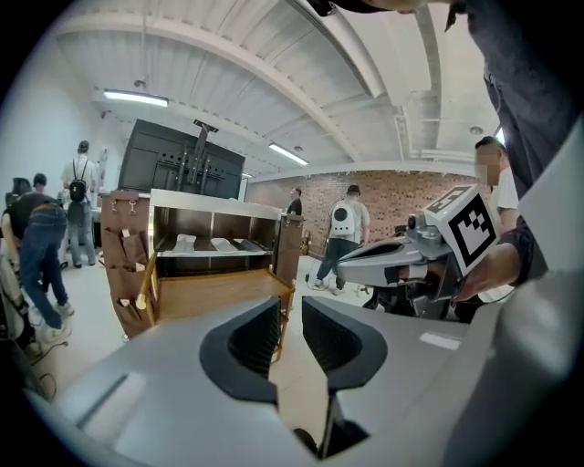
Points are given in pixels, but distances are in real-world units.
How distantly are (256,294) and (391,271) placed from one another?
647mm

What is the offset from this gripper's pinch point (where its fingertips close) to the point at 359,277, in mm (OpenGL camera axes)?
(71, 0, -39)

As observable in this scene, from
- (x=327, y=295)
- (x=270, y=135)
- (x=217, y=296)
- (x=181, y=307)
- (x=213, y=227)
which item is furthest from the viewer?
(x=270, y=135)

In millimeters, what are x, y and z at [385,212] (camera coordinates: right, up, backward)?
(1961, 410, -2555)

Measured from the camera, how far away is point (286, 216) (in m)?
0.975

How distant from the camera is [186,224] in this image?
0.914m

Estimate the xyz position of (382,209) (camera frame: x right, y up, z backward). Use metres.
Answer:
(1.926, 0.493, -2.598)

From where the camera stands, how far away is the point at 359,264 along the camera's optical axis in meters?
0.149

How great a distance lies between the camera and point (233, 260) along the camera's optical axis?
122.5 cm

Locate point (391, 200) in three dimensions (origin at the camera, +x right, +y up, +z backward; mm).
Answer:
(2083, 675, -2471)

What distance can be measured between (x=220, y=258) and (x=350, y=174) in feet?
11.189

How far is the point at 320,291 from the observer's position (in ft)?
6.685

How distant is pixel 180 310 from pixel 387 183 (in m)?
3.557

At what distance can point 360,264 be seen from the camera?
14.7 centimetres

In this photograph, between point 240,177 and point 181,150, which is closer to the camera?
point 181,150

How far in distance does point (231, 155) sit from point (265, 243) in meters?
1.076

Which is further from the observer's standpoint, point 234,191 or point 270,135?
point 270,135

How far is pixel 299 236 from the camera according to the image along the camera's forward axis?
3.682ft

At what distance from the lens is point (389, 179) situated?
99.28 inches

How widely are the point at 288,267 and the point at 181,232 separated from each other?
908 millimetres

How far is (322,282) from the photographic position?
7.672ft

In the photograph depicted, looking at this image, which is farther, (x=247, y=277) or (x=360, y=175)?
(x=360, y=175)

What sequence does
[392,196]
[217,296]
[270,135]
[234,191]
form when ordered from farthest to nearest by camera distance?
[270,135] → [392,196] → [234,191] → [217,296]

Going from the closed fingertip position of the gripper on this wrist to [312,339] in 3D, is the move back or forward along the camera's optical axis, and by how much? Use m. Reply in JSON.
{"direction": "back", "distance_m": 0.021}

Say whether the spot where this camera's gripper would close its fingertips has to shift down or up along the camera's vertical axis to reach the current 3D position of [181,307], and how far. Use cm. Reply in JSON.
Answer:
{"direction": "down", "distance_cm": 24.0}

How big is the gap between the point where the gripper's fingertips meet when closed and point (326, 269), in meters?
2.216

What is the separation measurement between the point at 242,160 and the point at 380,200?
2.766m
